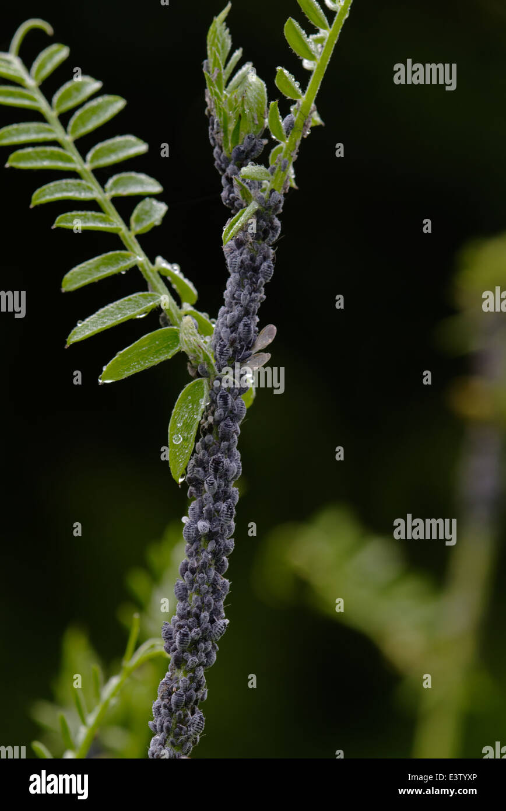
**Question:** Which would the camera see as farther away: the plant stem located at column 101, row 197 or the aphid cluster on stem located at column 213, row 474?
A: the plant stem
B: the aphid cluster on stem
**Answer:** A: the plant stem

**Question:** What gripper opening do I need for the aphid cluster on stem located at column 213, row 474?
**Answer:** 0.6 centimeters

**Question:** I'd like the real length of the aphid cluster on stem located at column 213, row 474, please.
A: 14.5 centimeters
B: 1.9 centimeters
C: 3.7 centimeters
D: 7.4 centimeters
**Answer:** D: 7.4 centimeters

